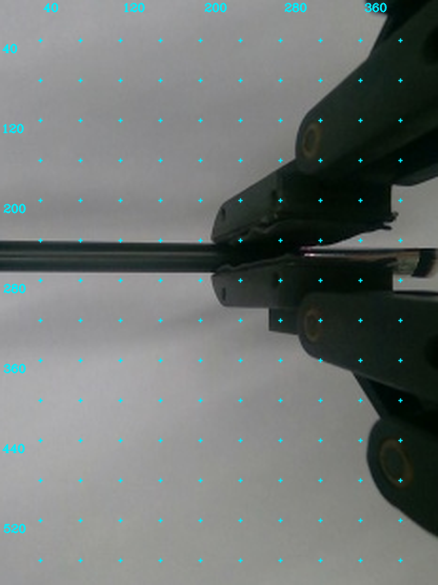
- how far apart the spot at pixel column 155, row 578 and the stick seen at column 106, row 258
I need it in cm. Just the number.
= 12.1
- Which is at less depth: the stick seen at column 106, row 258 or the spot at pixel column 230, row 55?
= stick seen at column 106, row 258
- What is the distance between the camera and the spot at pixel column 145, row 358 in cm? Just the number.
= 14.2
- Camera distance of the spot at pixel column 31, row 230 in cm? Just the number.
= 13.8
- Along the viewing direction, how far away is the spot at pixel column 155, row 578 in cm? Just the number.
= 14.1
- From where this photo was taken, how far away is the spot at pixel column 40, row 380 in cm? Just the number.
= 13.8
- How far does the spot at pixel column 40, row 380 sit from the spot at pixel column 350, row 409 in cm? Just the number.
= 11.0
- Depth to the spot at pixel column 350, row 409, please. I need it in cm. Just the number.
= 14.9
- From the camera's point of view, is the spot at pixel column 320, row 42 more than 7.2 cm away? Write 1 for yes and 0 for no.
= 1
